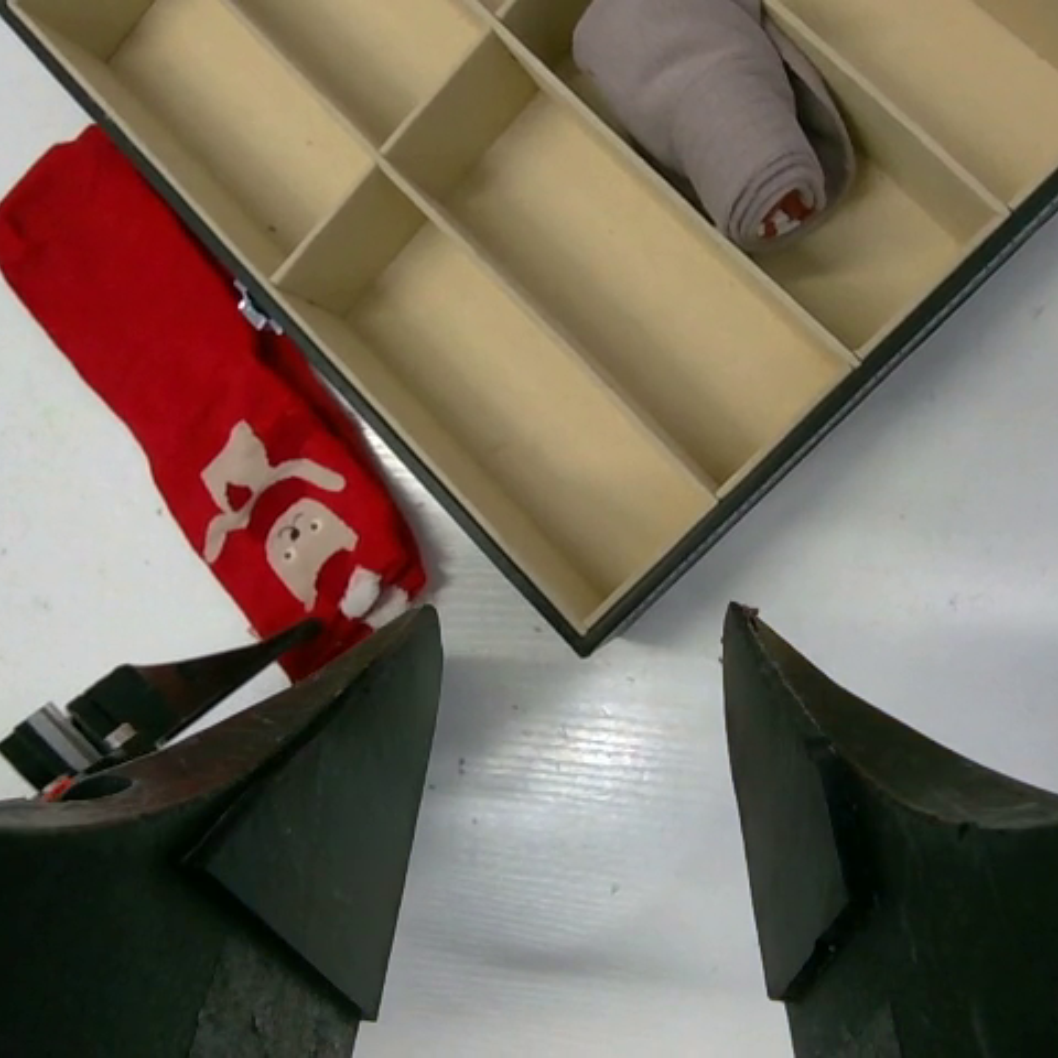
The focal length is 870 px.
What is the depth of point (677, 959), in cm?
31.8
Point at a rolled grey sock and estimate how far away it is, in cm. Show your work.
Pixel: (713, 98)
Edges: (652, 160), (791, 40)
Size in pixels = √((791 − 652)² + (160 − 40)²) = 184 px
Real size ≈ 5.5 cm
Distance = focal length × real size / size in pixels = 870 × 5.5 / 184 = 26.0 cm
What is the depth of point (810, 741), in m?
0.088
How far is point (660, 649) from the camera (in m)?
0.317
